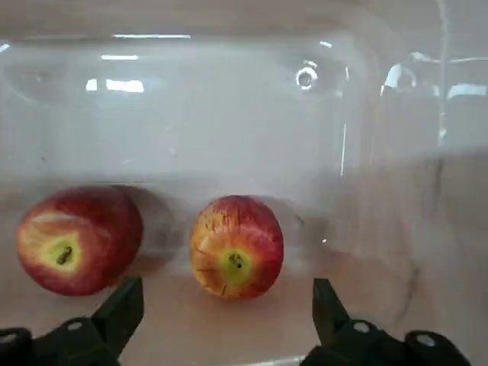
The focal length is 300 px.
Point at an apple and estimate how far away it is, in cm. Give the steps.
Pixel: (235, 245)
Edge pixels: (237, 195), (237, 298)
Apparent span = 298 - 195 = 103 px
Real span ≈ 6.9 cm
Depth = focal length × real span / apparent span = 300 × 6.9 / 103 = 20.1 cm
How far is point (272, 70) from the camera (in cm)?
22.2
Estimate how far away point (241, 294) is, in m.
0.192
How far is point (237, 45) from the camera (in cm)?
22.0
